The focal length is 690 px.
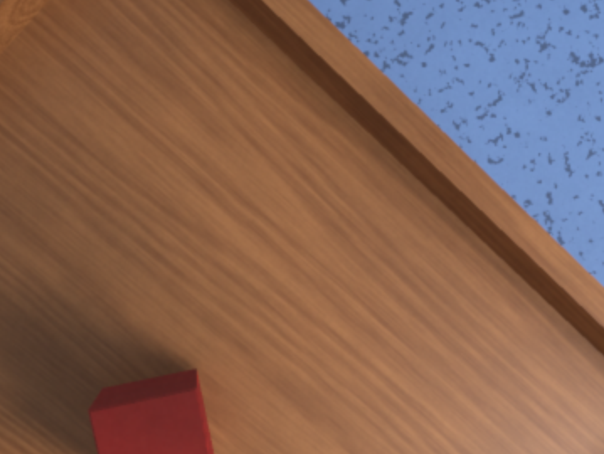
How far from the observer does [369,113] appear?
0.594 ft

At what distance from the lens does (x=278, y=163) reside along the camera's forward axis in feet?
0.63

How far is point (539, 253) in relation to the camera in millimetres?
181

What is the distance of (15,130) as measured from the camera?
0.18m

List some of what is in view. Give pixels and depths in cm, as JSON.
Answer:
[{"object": "block", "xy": [153, 441], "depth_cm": 15.9}, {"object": "tray", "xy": [142, 241], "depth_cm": 18.5}]
